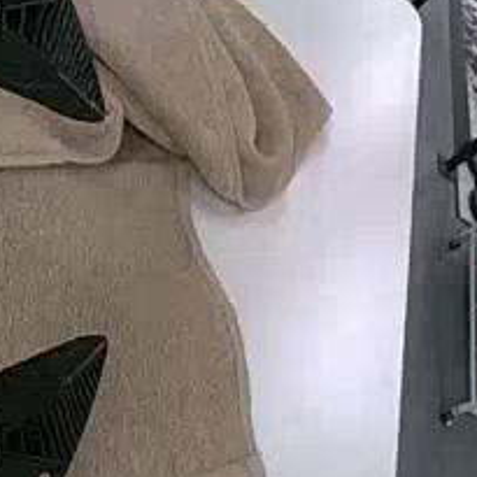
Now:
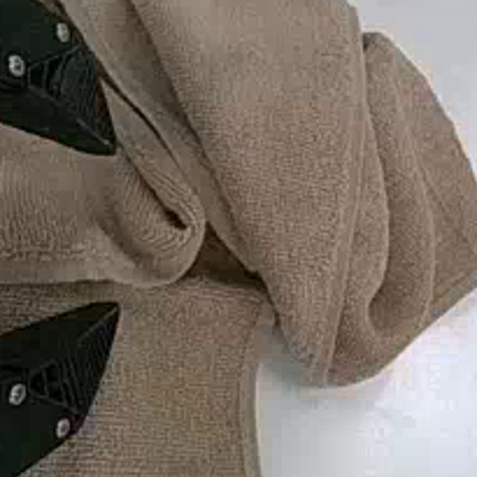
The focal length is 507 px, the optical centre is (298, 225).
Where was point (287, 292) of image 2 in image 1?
[194, 139]
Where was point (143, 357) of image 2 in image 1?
[106, 208]
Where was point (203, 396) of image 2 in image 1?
[157, 228]
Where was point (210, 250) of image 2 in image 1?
[129, 137]
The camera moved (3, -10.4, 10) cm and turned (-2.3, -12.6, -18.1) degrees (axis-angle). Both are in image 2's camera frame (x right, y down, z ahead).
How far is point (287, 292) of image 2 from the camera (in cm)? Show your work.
In image 1: (194, 139)
Lens distortion: small
Without the rotation = (194, 139) rotated by (2.3, 12.6, 18.1) degrees = (339, 109)
Parallax in y = 109 - 292 = -183 px
Pixels from centre = 109 - 225 = -116 px
Depth = (focal length * move down - pixels from centre * move ahead) / parallax = (507 * (-10.4) - (-116) * 10) / (-183) = (-5272.8 - (-1160)) / (-183) = -4112.8 / (-183) = 22.5 cm
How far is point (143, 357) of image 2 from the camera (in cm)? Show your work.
In image 1: (106, 208)
Lens distortion: small
Without the rotation = (106, 208) rotated by (2.3, 12.6, 18.1) degrees = (240, 150)
Parallax in y = 150 - 357 = -207 px
Pixels from centre = 150 - 225 = -75 px
Depth = (focal length * move down - pixels from centre * move ahead) / parallax = (507 * (-10.4) - (-75) * 10) / (-207) = (-5272.8 - (-750)) / (-207) = -4522.8 / (-207) = 21.8 cm
